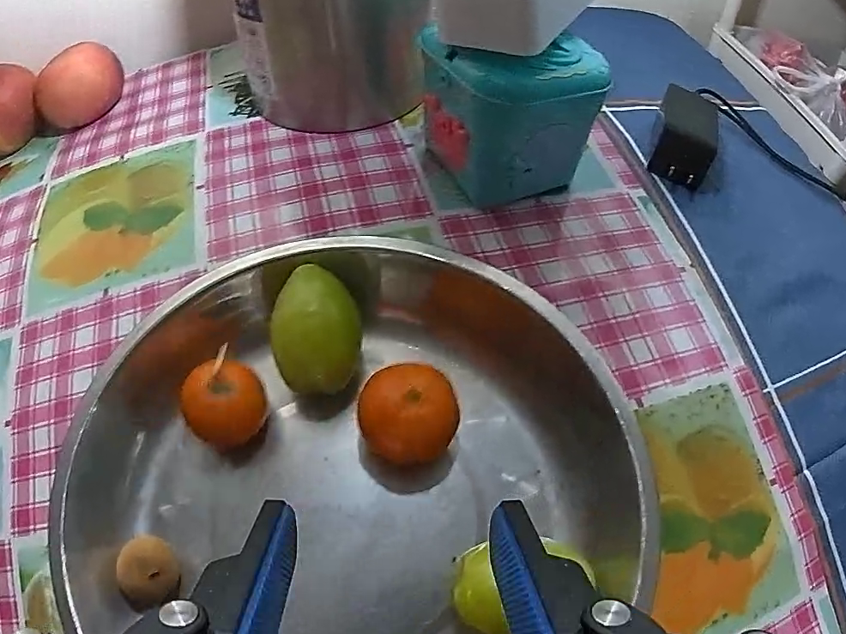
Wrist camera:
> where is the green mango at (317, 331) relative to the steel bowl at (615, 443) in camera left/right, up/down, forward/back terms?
11.5 cm left; 4.3 cm up; 1.7 cm forward
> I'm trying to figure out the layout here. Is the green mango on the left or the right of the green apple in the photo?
Left
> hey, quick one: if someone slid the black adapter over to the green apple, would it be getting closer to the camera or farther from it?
Closer
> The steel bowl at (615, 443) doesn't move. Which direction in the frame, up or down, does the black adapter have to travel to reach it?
Down
